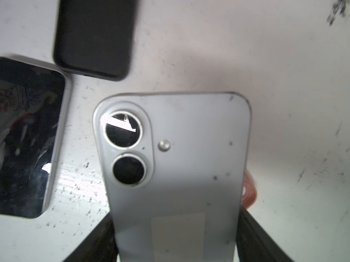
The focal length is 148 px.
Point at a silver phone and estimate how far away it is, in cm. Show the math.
Position in the image: (174, 170)
Edges: (102, 177), (244, 177)
Size in pixels = 244 - 102 = 142 px
Real size ~ 6.5 cm
Distance = focal length * real size / size in pixels = 148 * 6.5 / 142 = 6.8 cm
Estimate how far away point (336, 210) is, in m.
0.214
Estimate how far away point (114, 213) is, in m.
0.069
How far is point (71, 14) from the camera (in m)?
0.154
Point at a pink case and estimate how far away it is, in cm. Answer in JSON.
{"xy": [249, 193], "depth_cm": 19.0}
